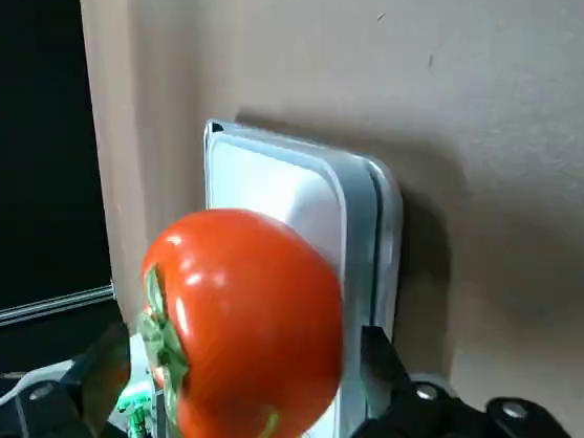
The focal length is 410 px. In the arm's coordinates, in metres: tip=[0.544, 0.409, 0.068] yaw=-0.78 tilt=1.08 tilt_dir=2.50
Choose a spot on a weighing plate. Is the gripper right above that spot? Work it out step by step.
Weighing plate: at (337, 196)
Spot straight below the gripper: (247, 330)
Gap right in the picture ~ 0.011 m
Gap up in the picture ~ 0.052 m
Picture right, in the arm's axes = (cos(yaw), sin(yaw)) = (cos(-0.78), sin(-0.78)) = (0.711, -0.703)
Picture up, in the arm's axes = (-sin(yaw), cos(yaw)) = (0.703, 0.711)
Move = gap right * picture right + gap up * picture up = 0.011 * (0.711, -0.703) + 0.052 * (0.703, 0.711) = (0.044, 0.029) m
Target = tip + move = (0.544, 0.409) + (0.044, 0.029) = (0.588, 0.438) m
Length of the move = sqrt(0.044**2 + 0.029**2) = 0.053 m
Lined up (within 0.02 m)? 0.053 >= 0.02, so no
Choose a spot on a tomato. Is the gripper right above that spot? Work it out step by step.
Tomato: at (251, 293)
Spot straight below the gripper: (247, 330)
Gap right in the picture ~ 0.021 m
Gap up in the picture ~ 0.028 m
Picture right, in the arm's axes = (cos(yaw), sin(yaw)) = (cos(-0.78), sin(-0.78)) = (0.711, -0.703)
Picture up, in the arm's axes = (-sin(yaw), cos(yaw)) = (0.703, 0.711)
Move = gap right * picture right + gap up * picture up = 0.021 * (0.711, -0.703) + 0.028 * (0.703, 0.711) = (0.035, 0.005) m
Target = tip + move = (0.544, 0.409) + (0.035, 0.005) = (0.579, 0.414) m
Length of the move = sqrt(0.035**2 + 0.005**2) = 0.035 m
Lined up (within 0.02 m)? 0.035 >= 0.02, so no
